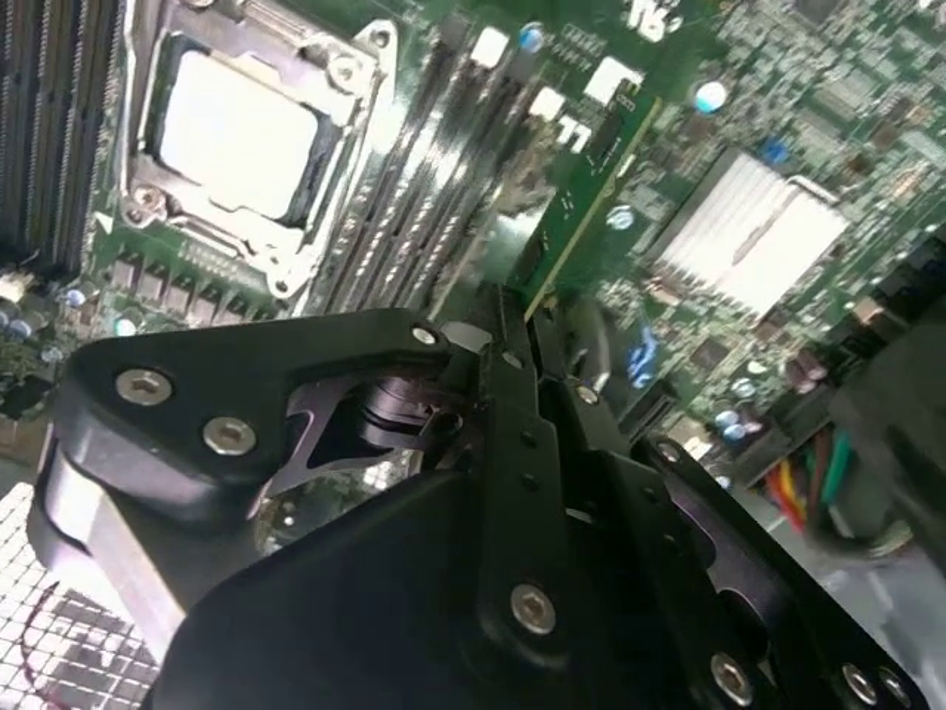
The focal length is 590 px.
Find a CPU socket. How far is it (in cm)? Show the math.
Location: (252, 102)
Edge pixels: (120, 124), (364, 164)
Size in pixels = sqrt((364 - 120)**2 + (164 - 124)**2) = 247 px
Actual size ~ 7.9 cm
Distance = focal length * actual size / size in pixels = 590 * 7.9 / 247 = 18.9 cm
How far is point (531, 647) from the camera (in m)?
0.06
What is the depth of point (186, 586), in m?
0.07
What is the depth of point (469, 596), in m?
0.07
